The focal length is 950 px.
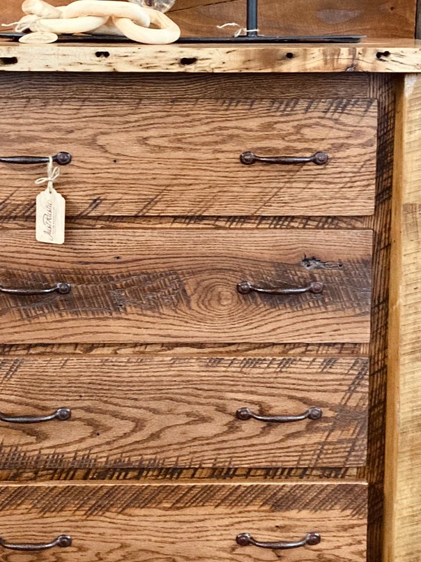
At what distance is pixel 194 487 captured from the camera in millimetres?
1447

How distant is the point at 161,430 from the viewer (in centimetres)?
142

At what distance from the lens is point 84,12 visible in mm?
1352

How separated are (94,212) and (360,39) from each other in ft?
1.67

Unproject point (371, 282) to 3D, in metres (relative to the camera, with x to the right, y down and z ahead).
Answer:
(0.23, 0.00, 1.39)

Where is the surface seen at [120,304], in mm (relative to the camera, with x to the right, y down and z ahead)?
(-130, 32, 1368)

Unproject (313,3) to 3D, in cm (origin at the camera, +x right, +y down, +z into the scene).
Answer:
(20, -53, 176)

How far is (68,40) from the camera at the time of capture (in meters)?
1.44

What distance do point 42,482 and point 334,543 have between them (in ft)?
1.45

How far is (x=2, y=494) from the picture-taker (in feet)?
4.71

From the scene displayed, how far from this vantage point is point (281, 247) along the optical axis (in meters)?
1.37

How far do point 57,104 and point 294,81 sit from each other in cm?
33

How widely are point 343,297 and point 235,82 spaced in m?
0.35

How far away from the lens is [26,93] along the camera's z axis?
1289 millimetres

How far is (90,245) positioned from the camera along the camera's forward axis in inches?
52.9

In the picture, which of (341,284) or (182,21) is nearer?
(341,284)

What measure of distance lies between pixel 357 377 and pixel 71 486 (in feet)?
1.47

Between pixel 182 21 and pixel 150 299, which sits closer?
pixel 150 299

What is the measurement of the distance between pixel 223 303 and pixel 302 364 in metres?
0.15

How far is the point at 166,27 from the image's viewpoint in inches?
53.1
